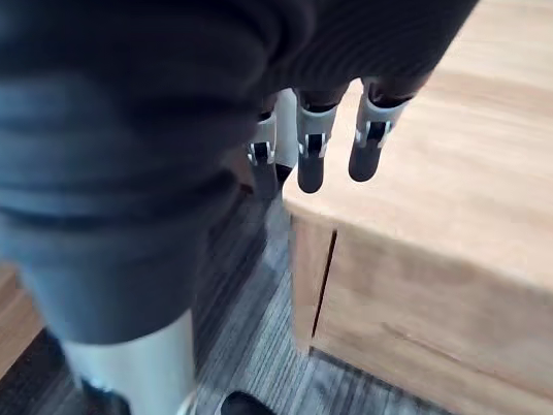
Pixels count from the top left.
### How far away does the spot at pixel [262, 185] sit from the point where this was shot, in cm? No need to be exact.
approx. 17 cm

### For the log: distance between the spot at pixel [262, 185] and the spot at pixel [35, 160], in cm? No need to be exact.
approx. 13 cm

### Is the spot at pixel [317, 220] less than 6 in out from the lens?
no

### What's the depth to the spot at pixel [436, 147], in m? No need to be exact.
approx. 0.35 m

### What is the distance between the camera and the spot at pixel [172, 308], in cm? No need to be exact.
approx. 8 cm

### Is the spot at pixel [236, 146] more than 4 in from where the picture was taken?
no

